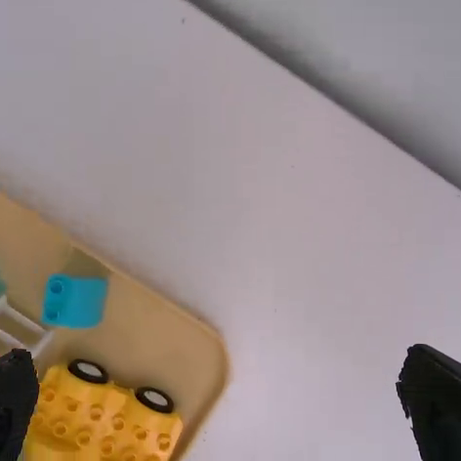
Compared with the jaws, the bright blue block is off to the left.
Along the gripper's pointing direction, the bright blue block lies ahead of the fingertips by 13.1 cm.
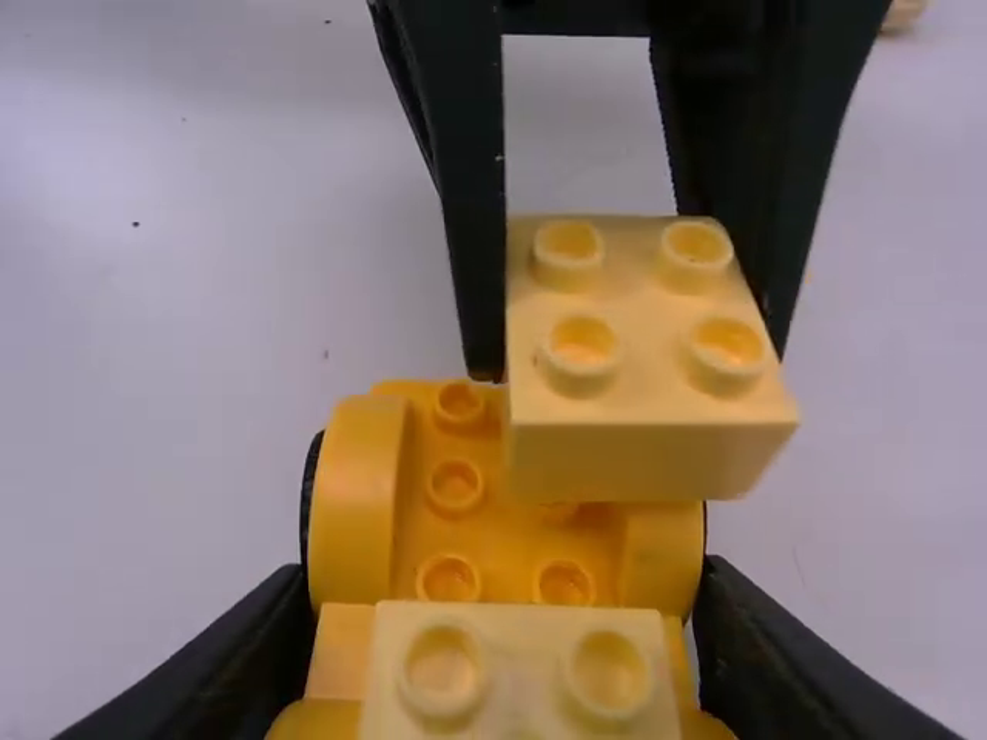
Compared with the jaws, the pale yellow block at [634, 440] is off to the right.
